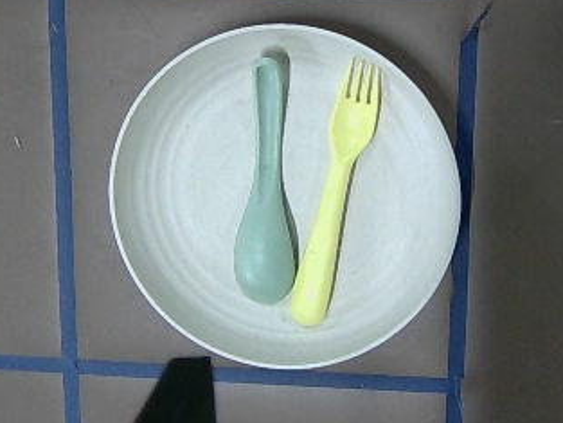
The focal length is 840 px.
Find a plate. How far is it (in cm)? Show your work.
Pixel: (171, 206)
Edges: (108, 197), (459, 197)
Size in the image = 459 - 108 = 351 px
Physical size: about 20.3 cm
Distance = focal length * physical size / size in the image = 840 * 20.3 / 351 = 48.6 cm
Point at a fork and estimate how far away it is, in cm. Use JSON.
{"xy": [333, 198], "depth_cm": 48.5}
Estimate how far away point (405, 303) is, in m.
0.492
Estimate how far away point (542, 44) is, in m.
0.472
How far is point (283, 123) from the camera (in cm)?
48.9
